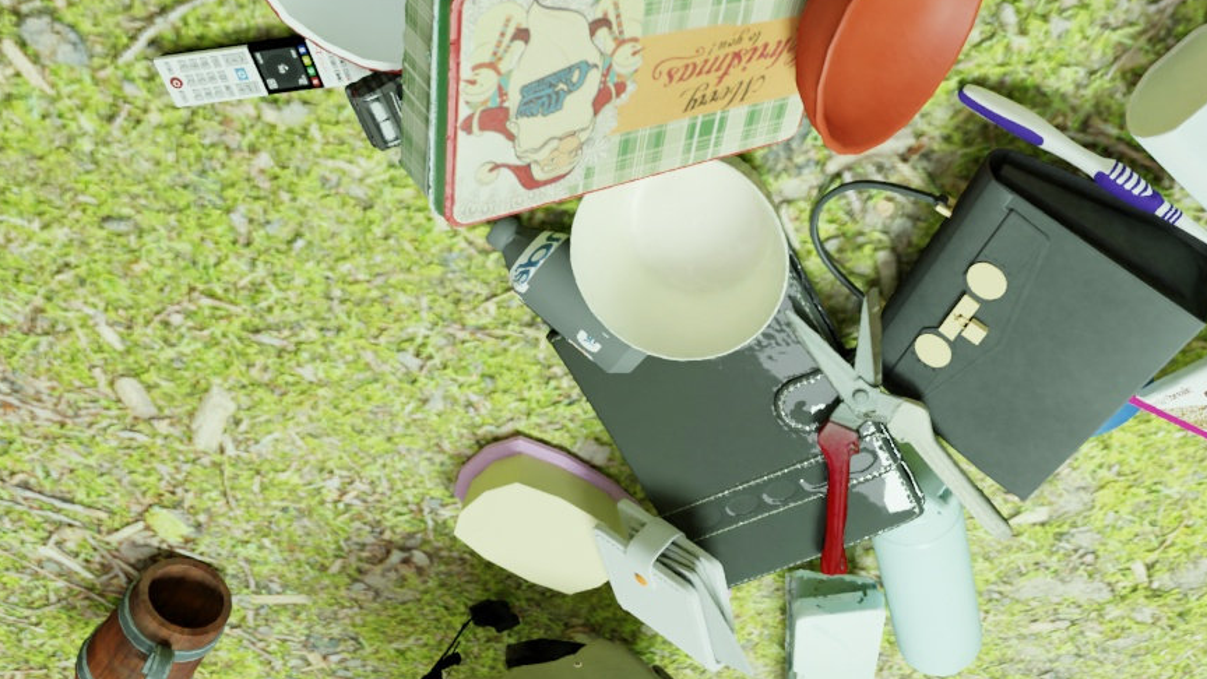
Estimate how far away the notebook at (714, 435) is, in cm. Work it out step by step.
Edges: (550, 333), (920, 508)
Physical span across the view: about 25.1 cm
Span in the image = sqrt((920 - 550)^2 + (508 - 333)^2) = 409 px
Focal length: about 1280 px
Distance from the camera = focal length * physical span / span in the image = 1280 * 25.1 / 409 = 78.6 cm
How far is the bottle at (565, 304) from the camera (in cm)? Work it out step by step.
Edges: (510, 216), (612, 373)
Physical span across the view: about 10.6 cm
Span in the image = sqrt((612 - 510)^2 + (373 - 216)^2) = 187 px
Distance from the camera = focal length * physical span / span in the image = 1280 * 10.6 / 187 = 72.6 cm
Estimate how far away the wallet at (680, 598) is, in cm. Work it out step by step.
Edges: (596, 544), (744, 653)
Physical span across the view: about 11.9 cm
Span in the image = sqrt((744 - 596)^2 + (653 - 544)^2) = 184 px
Distance from the camera = focal length * physical span / span in the image = 1280 * 11.9 / 184 = 82.8 cm
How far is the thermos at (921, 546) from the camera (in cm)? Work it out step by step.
Edges: (904, 445), (942, 675)
Physical span across the view: about 16.4 cm
Span in the image = sqrt((942 - 904)^2 + (675 - 445)^2) = 233 px
Distance from the camera = focal length * physical span / span in the image = 1280 * 16.4 / 233 = 90.1 cm
